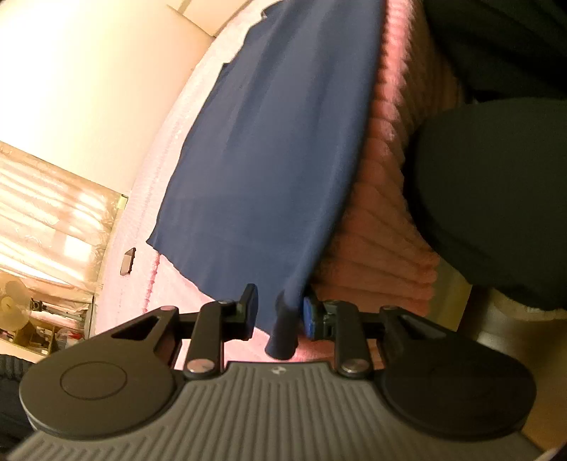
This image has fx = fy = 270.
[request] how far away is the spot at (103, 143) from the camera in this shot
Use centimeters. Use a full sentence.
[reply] The spot at (103, 143) lies at roughly 113.9 cm from the camera.
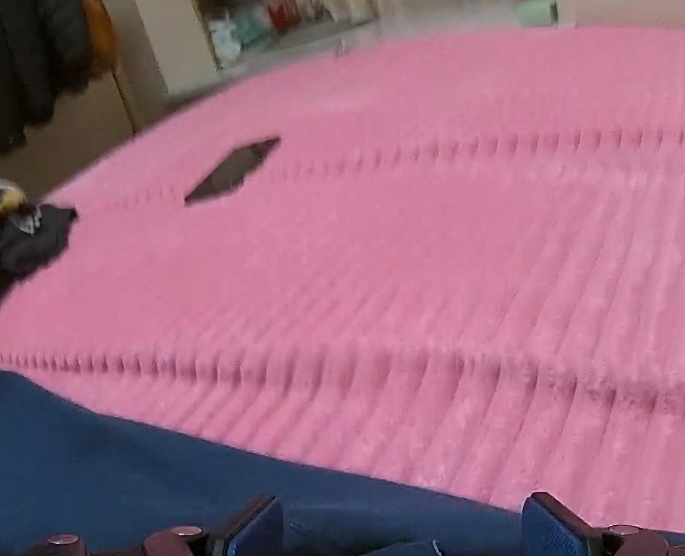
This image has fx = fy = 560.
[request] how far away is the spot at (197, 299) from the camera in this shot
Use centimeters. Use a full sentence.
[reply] The spot at (197, 299) lies at roughly 38.3 cm from the camera.
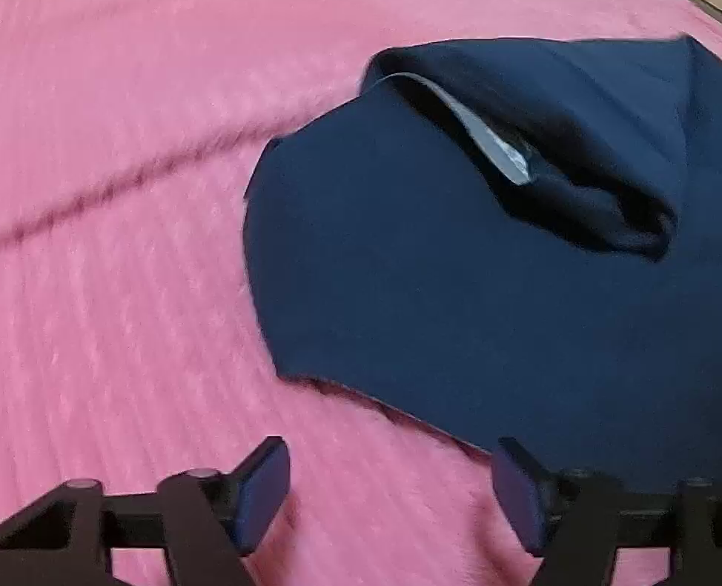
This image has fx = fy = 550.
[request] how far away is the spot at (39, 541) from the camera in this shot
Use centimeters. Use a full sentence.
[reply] The spot at (39, 541) lies at roughly 7.4 cm from the camera.
